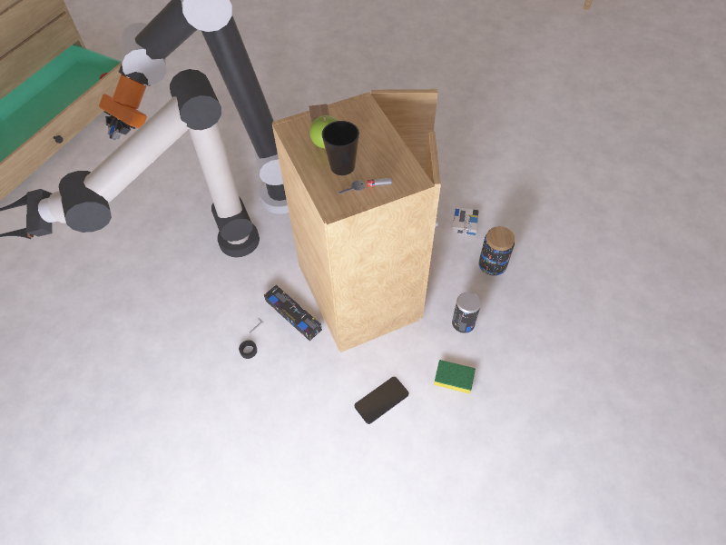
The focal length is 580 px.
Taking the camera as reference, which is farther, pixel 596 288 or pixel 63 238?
pixel 63 238

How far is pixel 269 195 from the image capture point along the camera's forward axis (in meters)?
1.909

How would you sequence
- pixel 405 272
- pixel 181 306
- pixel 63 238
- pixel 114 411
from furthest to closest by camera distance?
1. pixel 63 238
2. pixel 181 306
3. pixel 114 411
4. pixel 405 272

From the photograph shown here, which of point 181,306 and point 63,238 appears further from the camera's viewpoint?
point 63,238

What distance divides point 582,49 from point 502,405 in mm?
1599

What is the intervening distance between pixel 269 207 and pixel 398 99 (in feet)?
2.181

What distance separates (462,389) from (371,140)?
0.695 m

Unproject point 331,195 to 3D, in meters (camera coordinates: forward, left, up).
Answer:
(1.197, 0.064, 0.158)

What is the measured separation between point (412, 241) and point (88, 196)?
2.407 ft

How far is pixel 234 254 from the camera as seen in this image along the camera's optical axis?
1.799 m

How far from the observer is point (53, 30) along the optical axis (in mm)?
2138

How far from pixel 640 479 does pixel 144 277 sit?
1476 millimetres

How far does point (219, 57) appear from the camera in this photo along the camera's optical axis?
1435 millimetres

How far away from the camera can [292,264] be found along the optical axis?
179.5 cm

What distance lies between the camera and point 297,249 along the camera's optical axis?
5.556 ft

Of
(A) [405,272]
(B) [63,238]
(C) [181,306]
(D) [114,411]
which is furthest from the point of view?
(B) [63,238]

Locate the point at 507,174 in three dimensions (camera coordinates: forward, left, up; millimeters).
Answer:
(1989, -495, 334)

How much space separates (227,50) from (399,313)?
80.3cm

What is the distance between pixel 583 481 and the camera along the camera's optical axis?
4.654ft

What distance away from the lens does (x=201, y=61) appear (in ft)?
7.773

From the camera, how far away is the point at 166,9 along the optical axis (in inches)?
54.21

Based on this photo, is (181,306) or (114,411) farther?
(181,306)

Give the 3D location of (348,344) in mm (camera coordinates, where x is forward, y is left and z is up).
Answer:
(1608, 39, -200)
